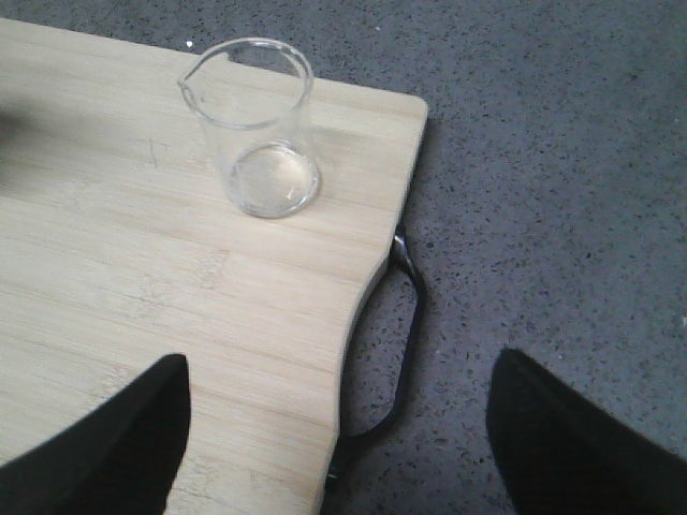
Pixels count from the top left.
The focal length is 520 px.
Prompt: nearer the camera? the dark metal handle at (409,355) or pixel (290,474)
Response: It's pixel (290,474).

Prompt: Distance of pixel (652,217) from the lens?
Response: It's 25.9 centimeters away.

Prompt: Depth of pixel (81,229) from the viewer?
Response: Approximately 23.5 centimeters.

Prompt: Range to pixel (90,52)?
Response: Approximately 30.1 centimeters.

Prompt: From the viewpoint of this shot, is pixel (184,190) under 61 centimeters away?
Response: yes

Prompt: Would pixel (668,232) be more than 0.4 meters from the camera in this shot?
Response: no

